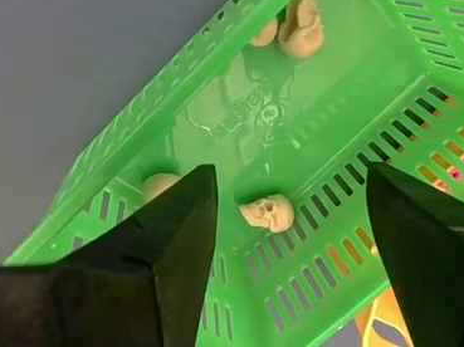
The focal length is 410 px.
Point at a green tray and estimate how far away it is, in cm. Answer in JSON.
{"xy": [428, 91], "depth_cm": 17.6}
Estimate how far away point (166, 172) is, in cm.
16.3
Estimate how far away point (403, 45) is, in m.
0.168
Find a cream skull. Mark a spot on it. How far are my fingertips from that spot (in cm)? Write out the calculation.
Where the fingertips would meet: at (291, 190), depth ≈ 10.9 cm
Cream skull: at (269, 213), depth ≈ 17.4 cm
Ahead = object depth − fingertip depth = 17.4 − 10.9 = 6.5 cm
Right of the fingertips ≈ -0.3 cm
Down from the fingertips ≈ 2.1 cm
Total distance = √(ahead² + right² + down²) = √(6.5² + (-0.3)² + 2.1²) = 6.8 cm
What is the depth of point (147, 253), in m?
0.063
